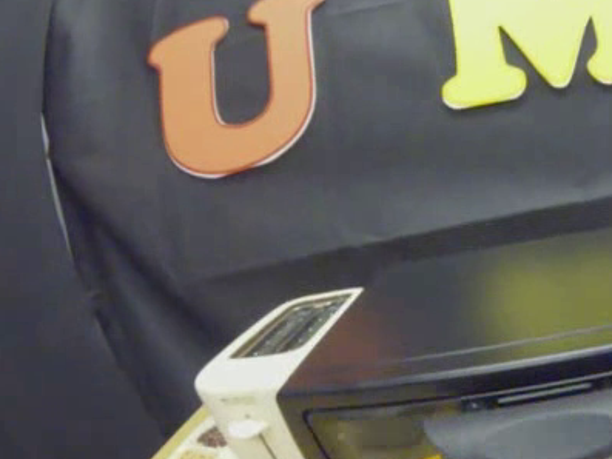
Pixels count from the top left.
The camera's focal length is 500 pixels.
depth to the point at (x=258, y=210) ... 787 mm
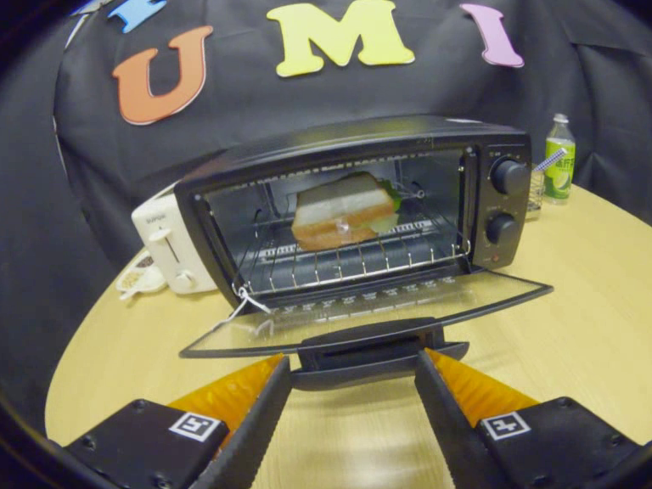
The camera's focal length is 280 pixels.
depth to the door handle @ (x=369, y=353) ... 141 mm
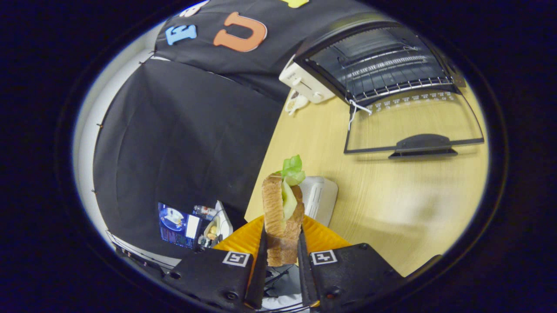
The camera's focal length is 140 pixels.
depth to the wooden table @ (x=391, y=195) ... 161 mm
